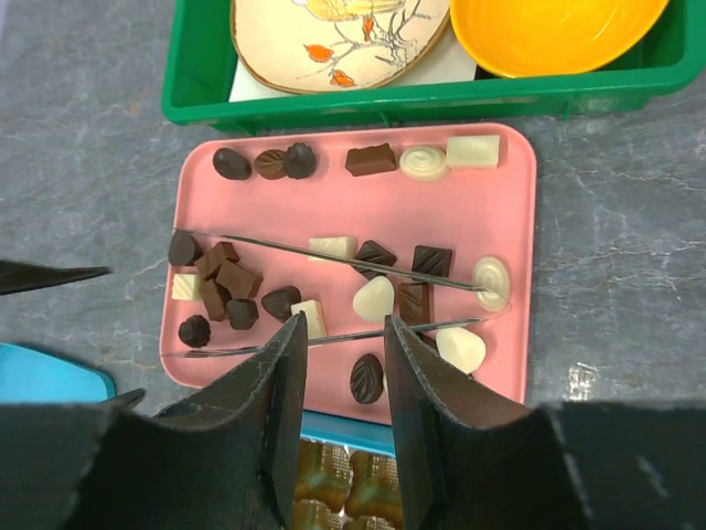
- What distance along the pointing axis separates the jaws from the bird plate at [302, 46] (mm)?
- 289 millimetres
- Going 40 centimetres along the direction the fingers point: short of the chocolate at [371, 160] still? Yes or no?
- no
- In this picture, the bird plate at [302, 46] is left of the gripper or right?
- left
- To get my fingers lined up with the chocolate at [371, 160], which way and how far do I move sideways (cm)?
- 1.9 centimetres to the right
